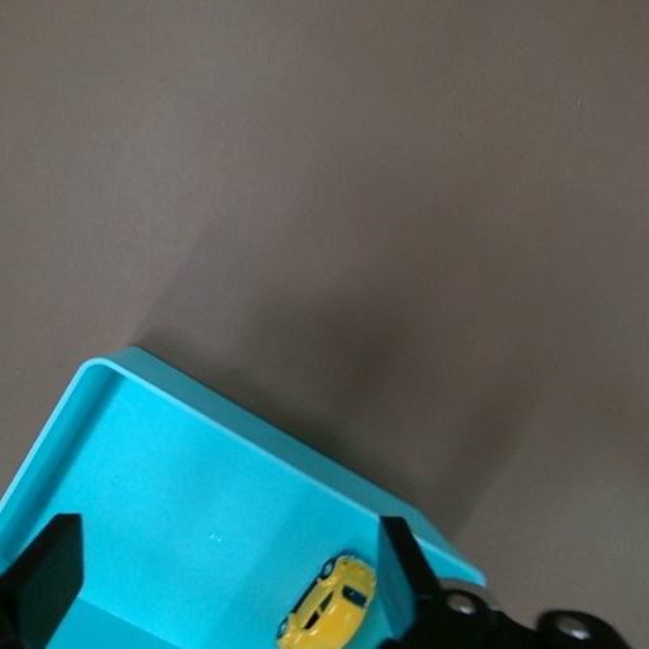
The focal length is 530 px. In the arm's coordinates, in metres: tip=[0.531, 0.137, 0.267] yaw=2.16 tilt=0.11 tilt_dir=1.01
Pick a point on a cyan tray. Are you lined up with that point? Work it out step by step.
Cyan tray: pixel (46, 448)
Where the gripper would land: (238, 345)
Gap right in the image: about -0.141 m
Gap up in the image: about -0.061 m
Image right, in the arm's axes = (cos(yaw), sin(yaw)) = (cos(2.16), sin(2.16)) = (-0.556, 0.831)
Image up, in the arm's axes = (-sin(yaw), cos(yaw)) = (-0.831, -0.556)
Move = gap right * image right + gap up * image up = -0.141 * (-0.556, 0.831) + (-0.061) * (-0.831, -0.556) = (0.129, -0.083) m
Goal = tip + move = (0.531, 0.137) + (0.129, -0.083) = (0.660, 0.054) m
Distance to move = sqrt(0.129^2 + (-0.083)^2) = 0.153 m
Lined up (within 0.02 m)? 0.153 >= 0.02, so no
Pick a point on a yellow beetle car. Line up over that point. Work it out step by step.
Yellow beetle car: pixel (331, 603)
Where the gripper would land: (238, 345)
Gap right in the image: about 0.073 m
Gap up in the image: about -0.213 m
Image right, in the arm's axes = (cos(yaw), sin(yaw)) = (cos(2.16), sin(2.16)) = (-0.556, 0.831)
Image up, in the arm's axes = (-sin(yaw), cos(yaw)) = (-0.831, -0.556)
Move = gap right * image right + gap up * image up = 0.073 * (-0.556, 0.831) + (-0.213) * (-0.831, -0.556) = (0.136, 0.179) m
Goal = tip + move = (0.531, 0.137) + (0.136, 0.179) = (0.667, 0.316) m
Distance to move = sqrt(0.136^2 + 0.179^2) = 0.225 m
Already lined up (within 0.02 m)? 0.225 >= 0.02, so no
